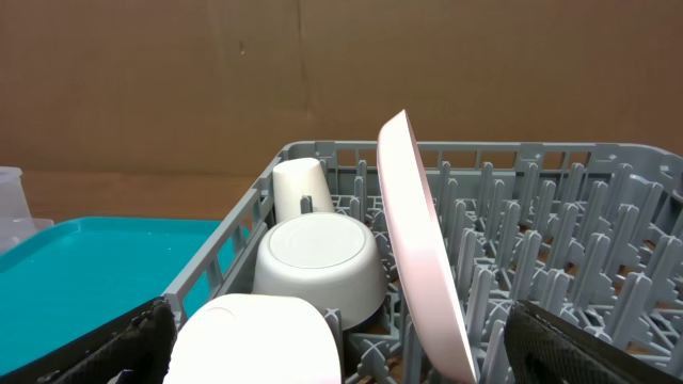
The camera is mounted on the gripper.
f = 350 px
The depth of the spot at pixel (323, 105) is 0.583 m.
From the lens, the spot at pixel (131, 17) is about 0.567 m away.
Depth-wise, of the spot at pixel (190, 314) and the spot at pixel (423, 115), the nearer is the spot at pixel (190, 314).
Between the spot at pixel (297, 79) and the spot at pixel (324, 254), the greater distance from the camera belongs to the spot at pixel (297, 79).
